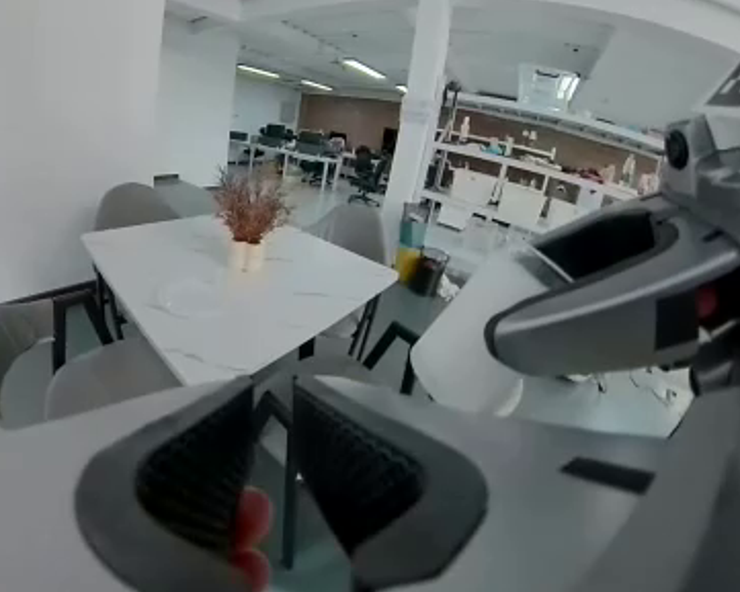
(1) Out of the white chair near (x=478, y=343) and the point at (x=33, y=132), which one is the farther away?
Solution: The point at (x=33, y=132).
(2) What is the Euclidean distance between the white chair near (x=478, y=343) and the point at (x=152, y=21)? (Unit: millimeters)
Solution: 2034 millimeters.
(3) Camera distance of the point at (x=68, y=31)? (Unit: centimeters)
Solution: 62.6 centimeters.
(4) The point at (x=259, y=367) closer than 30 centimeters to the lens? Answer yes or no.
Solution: No.
